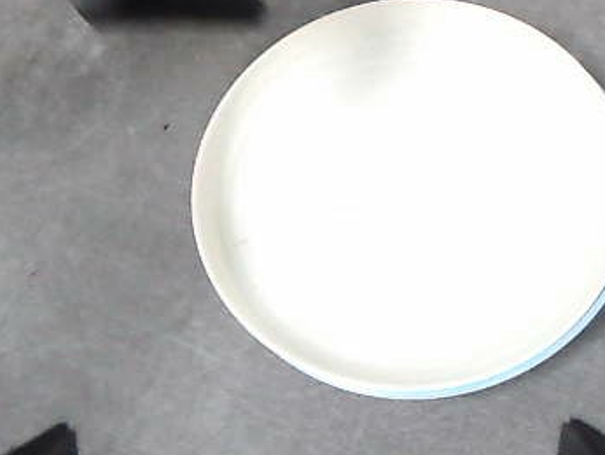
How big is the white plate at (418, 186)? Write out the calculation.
Real size ≈ 20.2 cm
Opposite edges: (267, 346), (564, 49)
Apparent size = √((564 − 267)² + (346 − 49)²) = 420 px
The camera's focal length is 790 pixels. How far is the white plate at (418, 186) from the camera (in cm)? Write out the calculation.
Depth = focal length × real size ÷ apparent size = 790 × 20.2 ÷ 420 = 38.0 cm
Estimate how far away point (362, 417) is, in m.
0.360
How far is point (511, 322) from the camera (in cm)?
35.5
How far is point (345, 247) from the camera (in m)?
0.390
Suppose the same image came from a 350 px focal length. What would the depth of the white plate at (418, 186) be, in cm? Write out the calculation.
Depth = focal length × real size ÷ apparent size = 350 × 20.2 ÷ 420 = 16.8 cm
